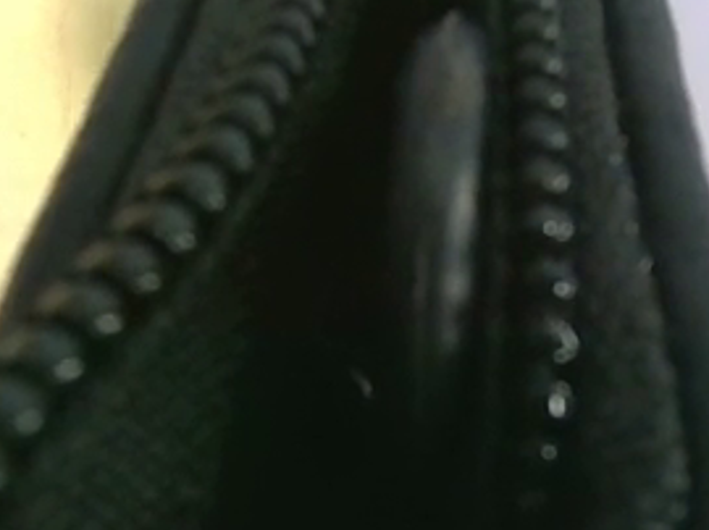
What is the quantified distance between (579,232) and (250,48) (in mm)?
25

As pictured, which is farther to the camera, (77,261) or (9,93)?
(9,93)

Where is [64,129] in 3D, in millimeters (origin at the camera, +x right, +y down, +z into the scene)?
(-160, -75, 607)

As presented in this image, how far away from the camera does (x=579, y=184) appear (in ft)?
0.21

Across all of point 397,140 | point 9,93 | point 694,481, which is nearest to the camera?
point 694,481

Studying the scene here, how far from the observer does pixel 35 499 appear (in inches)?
2.21

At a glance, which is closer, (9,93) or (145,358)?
(145,358)

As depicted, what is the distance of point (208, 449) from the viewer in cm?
6.7

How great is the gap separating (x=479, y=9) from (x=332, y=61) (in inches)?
0.44

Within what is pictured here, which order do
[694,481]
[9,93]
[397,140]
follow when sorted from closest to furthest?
[694,481] < [397,140] < [9,93]

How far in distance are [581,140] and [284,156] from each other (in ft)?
0.07

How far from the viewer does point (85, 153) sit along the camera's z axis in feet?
0.22

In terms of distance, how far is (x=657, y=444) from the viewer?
5.6 cm

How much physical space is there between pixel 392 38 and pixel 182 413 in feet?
0.11

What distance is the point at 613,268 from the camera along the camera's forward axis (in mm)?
62

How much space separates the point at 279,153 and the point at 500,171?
0.01 metres

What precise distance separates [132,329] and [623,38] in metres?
0.04

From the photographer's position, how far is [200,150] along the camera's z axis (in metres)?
0.07

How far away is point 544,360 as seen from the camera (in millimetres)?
61

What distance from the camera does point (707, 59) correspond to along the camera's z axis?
0.85 m

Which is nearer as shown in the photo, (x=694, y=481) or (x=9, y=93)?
(x=694, y=481)

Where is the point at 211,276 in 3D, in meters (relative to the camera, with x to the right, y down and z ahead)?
(-0.009, 0.001, 0.066)

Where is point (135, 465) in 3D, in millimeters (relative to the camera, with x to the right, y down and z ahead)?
(-13, 12, 62)
